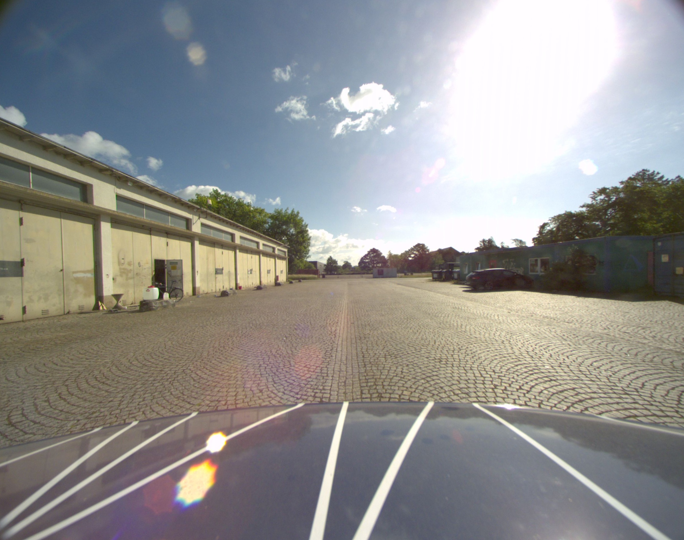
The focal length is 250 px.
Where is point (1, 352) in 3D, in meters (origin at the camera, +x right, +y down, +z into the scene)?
(-6.90, 1.69, 5.19)

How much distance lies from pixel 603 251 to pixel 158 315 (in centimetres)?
2138

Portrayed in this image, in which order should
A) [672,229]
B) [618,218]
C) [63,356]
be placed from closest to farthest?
[63,356] → [618,218] → [672,229]

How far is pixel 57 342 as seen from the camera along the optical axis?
6020mm

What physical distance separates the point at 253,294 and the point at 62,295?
9.85 m

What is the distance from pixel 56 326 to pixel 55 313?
1.08m

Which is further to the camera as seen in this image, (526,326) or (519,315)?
(519,315)

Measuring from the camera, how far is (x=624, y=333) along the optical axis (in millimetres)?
6482

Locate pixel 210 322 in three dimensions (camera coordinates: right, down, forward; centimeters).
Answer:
(-426, 170, 820)

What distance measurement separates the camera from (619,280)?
42.8 feet

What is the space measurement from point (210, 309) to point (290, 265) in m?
31.7

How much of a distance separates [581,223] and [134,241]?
50714mm

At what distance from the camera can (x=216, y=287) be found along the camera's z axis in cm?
1868

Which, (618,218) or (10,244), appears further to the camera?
(618,218)

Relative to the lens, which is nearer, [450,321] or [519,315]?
[450,321]

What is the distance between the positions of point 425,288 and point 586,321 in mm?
15453

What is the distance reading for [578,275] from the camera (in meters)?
14.4

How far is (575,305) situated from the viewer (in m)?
10.9

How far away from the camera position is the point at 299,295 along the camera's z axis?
1681 cm

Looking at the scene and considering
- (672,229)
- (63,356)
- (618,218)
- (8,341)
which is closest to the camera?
(63,356)

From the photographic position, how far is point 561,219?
39.1 m

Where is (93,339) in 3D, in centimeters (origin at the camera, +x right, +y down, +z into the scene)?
(-601, 170, 617)

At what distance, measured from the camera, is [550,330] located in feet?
22.9
